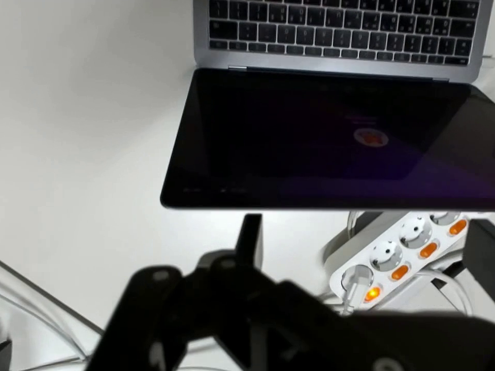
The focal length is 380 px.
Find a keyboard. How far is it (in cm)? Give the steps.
Pixel: (409, 31)
Endpoints: (209, 19), (474, 33)
Size in the image = √((474 − 209)² + (33 − 19)²) = 265 px
True size ≈ 27.3 cm
Depth = focal length × true size ÷ size in the image = 380 × 27.3 ÷ 265 = 39.1 cm
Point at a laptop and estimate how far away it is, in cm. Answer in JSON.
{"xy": [340, 120], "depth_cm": 32.4}
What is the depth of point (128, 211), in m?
0.42
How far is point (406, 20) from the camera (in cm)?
38.7
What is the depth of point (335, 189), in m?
0.25
